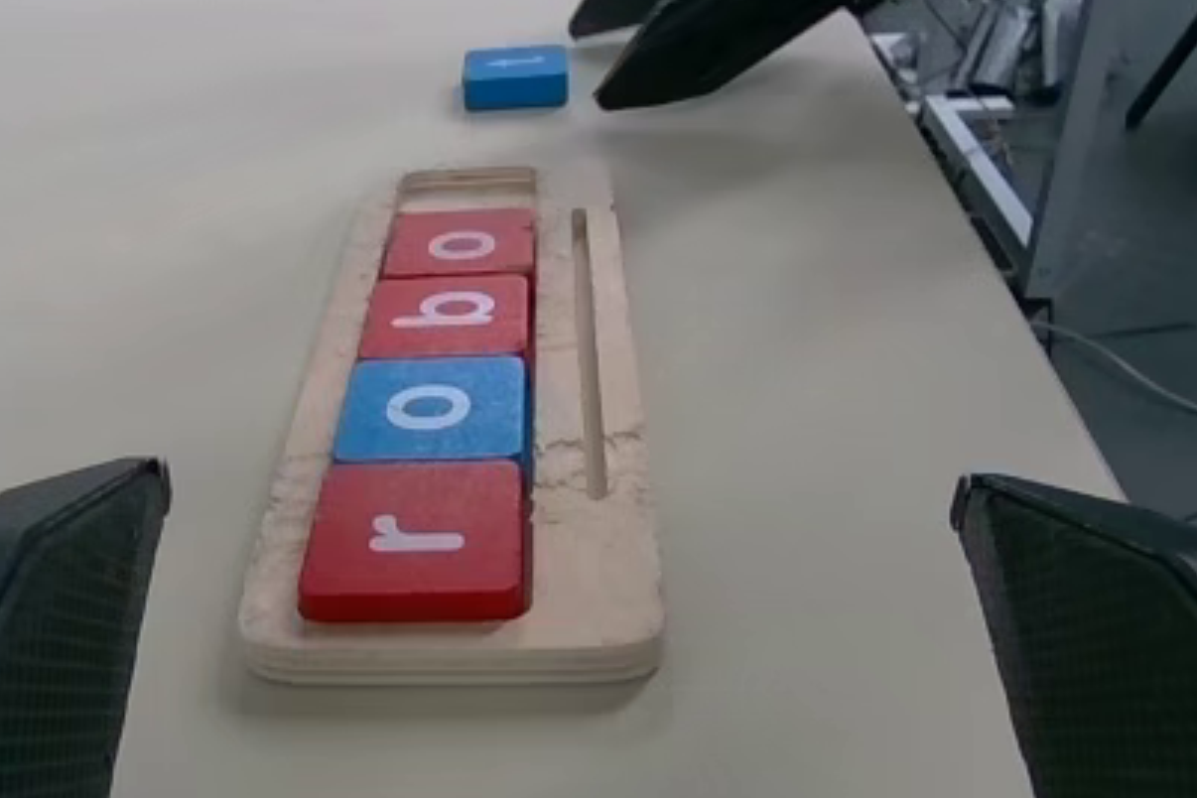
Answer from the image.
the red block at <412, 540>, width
About 3.2 cm.

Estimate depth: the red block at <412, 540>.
About 17.1 cm.

